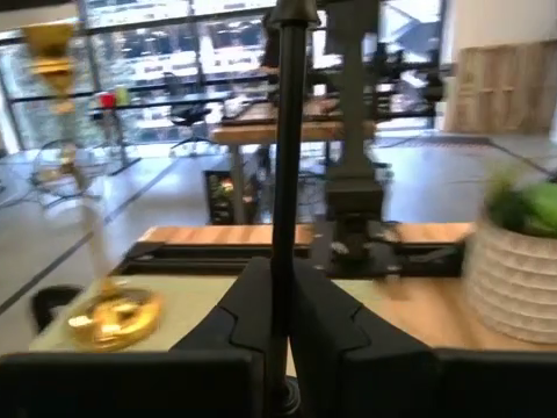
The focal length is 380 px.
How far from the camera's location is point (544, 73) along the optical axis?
4.09m

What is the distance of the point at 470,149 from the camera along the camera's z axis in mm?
4159

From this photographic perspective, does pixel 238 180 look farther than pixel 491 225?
Yes

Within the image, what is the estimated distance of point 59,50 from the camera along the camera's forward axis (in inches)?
7.86

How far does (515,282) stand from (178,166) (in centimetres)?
442.5

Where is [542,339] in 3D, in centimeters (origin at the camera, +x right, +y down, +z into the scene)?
(29.2, 14.6, 44.1)

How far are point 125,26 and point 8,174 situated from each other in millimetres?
2240

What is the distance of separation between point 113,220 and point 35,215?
0.90 meters

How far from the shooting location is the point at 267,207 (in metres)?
2.56

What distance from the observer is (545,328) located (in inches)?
17.11

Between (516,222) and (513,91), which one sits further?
(513,91)

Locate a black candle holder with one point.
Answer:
(280, 174)

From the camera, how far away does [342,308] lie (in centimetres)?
7.5

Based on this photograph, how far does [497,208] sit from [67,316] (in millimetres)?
449

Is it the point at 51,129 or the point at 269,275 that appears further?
the point at 51,129

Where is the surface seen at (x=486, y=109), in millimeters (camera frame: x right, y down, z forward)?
(2310, -1106, 4403)

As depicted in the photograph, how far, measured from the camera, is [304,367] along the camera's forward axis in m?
0.08

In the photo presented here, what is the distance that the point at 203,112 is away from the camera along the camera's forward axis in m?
4.42
